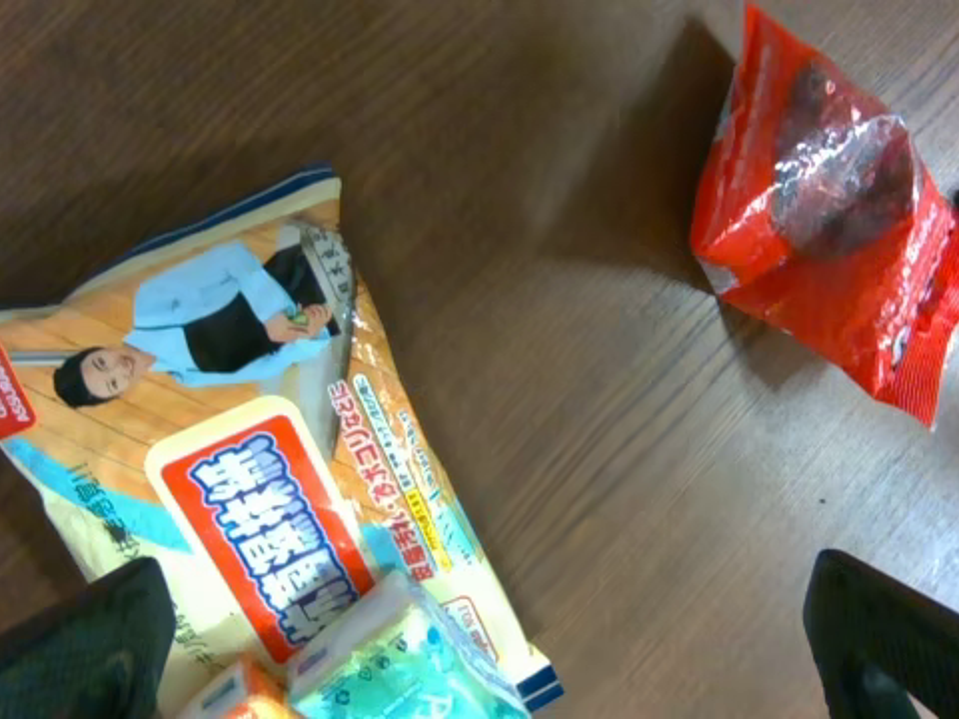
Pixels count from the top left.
the packet seen at (x=836, y=248) depth along approach from the jaw tips: 8 inches.
the packet seen at (x=836, y=248) lateral side relative to the gripper: Right.
